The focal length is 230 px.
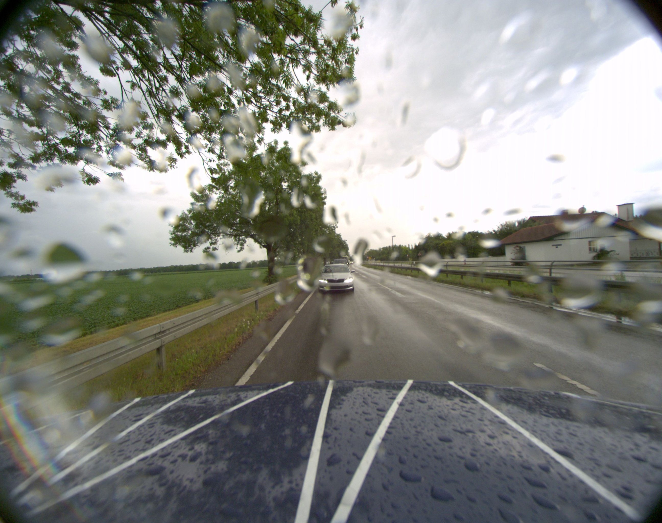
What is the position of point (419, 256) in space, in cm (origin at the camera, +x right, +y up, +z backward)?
(2096, 195, -5604)

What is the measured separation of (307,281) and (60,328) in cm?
1329

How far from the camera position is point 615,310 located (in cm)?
620

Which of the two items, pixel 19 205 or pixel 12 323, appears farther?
pixel 12 323

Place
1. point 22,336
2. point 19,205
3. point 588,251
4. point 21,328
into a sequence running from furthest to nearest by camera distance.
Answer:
1. point 588,251
2. point 21,328
3. point 22,336
4. point 19,205

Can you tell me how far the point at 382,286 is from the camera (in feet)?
46.9

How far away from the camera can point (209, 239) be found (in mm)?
19736

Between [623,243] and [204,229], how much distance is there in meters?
39.4

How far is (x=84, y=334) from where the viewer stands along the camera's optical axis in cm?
1020

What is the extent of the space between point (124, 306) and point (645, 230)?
5069 cm

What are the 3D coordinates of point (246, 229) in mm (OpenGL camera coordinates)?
(-7454, 2999, -20104)

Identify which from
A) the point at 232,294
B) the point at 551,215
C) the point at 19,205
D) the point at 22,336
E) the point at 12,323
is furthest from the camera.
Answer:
the point at 551,215

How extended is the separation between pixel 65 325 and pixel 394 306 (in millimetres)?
15230

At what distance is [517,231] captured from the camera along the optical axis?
1321 inches

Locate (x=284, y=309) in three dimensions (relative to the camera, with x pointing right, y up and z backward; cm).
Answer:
(-170, -160, -819)

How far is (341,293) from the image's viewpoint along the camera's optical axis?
37.7 feet

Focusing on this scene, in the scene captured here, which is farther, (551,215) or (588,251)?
(551,215)

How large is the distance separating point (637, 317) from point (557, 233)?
24388mm

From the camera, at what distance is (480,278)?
11947 millimetres

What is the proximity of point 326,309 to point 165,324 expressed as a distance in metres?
8.16

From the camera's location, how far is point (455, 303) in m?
8.46

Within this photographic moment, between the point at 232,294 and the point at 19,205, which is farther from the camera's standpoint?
the point at 232,294

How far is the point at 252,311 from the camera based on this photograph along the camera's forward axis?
26.9 feet
